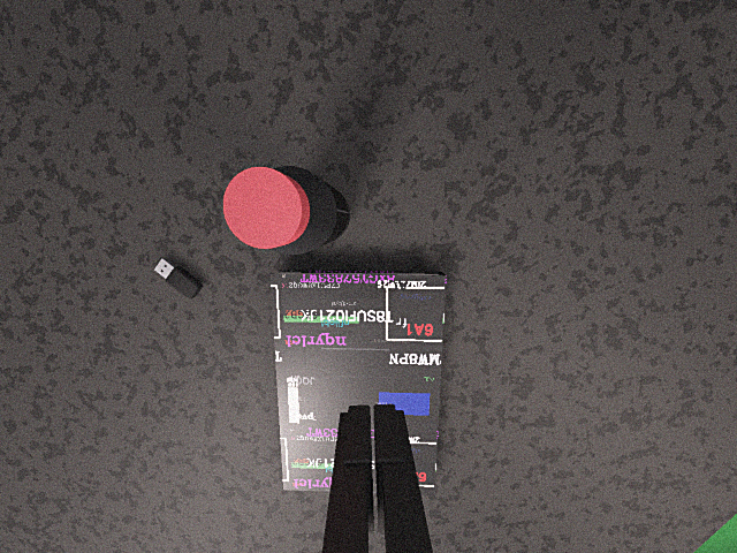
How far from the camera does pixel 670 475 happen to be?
0.252 metres

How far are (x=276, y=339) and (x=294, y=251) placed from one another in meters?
0.105

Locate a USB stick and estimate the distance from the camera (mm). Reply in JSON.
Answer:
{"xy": [179, 278], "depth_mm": 228}

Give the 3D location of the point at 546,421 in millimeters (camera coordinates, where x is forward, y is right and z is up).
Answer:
(247, 150, -122)

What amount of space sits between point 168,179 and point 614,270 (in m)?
0.344

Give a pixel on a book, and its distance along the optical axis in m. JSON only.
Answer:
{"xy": [356, 363], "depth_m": 0.224}

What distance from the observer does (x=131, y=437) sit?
26.7 cm

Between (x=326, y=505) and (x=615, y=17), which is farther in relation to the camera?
(x=326, y=505)

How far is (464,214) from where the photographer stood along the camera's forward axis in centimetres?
21.8

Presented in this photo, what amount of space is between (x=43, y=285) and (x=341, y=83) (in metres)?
0.290

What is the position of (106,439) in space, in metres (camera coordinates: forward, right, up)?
(0.269, -0.240, -0.149)

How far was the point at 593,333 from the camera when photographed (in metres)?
0.231

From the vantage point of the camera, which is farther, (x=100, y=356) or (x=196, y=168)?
(x=100, y=356)

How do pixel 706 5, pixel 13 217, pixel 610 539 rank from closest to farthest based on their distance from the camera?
pixel 706 5, pixel 13 217, pixel 610 539

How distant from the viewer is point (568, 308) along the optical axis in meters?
0.228

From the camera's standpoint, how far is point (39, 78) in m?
0.213

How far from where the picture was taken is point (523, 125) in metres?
0.205

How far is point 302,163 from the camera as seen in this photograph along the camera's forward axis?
0.216 m

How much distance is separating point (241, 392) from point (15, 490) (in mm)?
257

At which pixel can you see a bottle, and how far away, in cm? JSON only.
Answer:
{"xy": [285, 210], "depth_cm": 11.0}
